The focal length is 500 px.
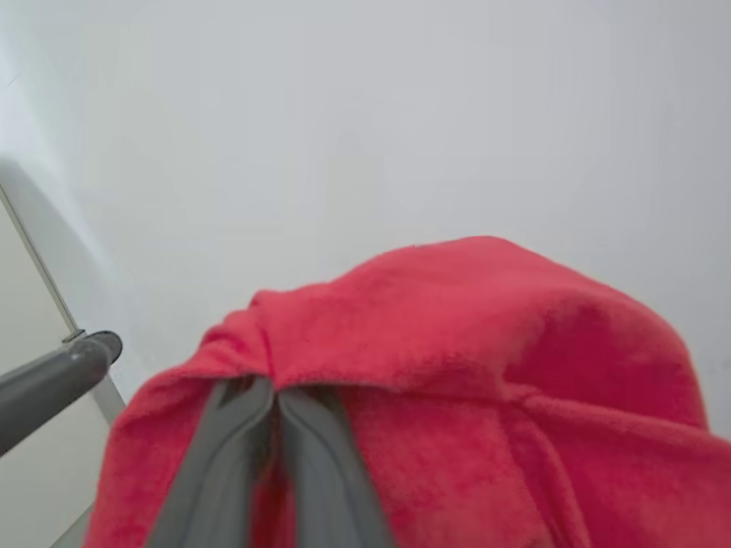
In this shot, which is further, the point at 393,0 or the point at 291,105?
the point at 291,105

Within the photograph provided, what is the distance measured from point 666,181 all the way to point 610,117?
0.087 m

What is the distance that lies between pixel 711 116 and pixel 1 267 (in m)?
0.833

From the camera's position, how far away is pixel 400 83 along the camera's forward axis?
618 mm

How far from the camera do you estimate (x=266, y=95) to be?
69.3cm

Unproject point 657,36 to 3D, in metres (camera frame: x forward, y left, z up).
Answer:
(0.507, -0.266, 0.219)

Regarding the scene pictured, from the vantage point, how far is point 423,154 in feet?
2.110

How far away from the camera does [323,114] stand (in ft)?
2.213

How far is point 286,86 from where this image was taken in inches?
26.67

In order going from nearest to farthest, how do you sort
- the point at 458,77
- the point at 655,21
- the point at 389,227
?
the point at 655,21 < the point at 458,77 < the point at 389,227

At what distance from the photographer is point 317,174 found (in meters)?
0.717

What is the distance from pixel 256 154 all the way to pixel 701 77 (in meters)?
0.504

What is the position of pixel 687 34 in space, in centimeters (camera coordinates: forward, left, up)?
(49.8, -28.8, 21.6)

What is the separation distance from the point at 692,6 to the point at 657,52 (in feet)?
0.141

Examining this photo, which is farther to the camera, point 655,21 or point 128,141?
point 128,141

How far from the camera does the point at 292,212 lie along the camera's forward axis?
0.756 m

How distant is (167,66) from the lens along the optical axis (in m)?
0.712
